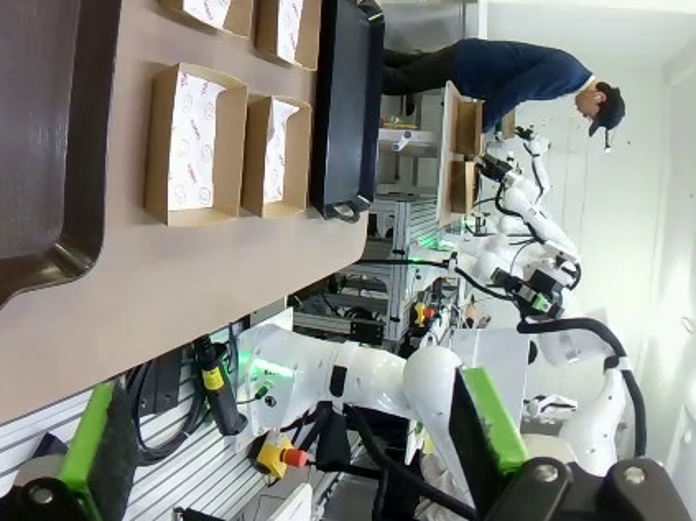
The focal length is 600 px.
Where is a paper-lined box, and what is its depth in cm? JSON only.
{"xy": [196, 132], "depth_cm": 59.0}
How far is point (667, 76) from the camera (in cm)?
440.9
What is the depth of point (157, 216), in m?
0.53
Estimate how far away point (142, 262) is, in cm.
52.5
